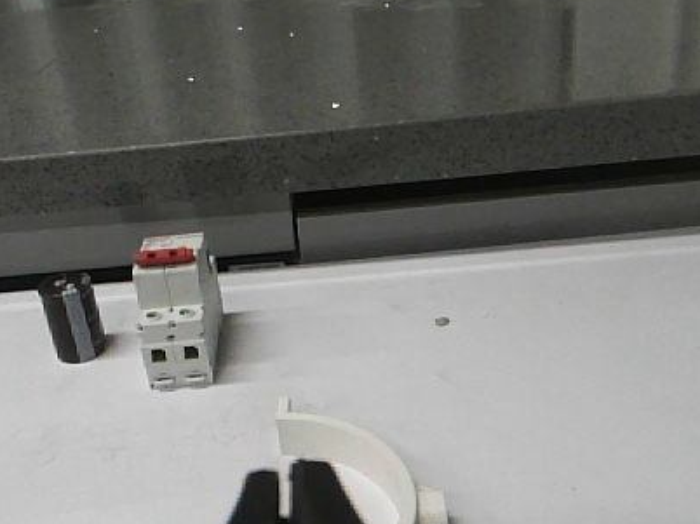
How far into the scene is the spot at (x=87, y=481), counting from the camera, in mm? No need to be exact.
approximately 396 mm

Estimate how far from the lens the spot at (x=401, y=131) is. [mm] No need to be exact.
approximately 533 mm

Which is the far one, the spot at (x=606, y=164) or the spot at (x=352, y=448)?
the spot at (x=606, y=164)

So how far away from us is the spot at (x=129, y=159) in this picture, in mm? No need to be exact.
approximately 531 mm

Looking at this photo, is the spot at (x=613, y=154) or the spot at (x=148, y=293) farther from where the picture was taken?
the spot at (x=613, y=154)

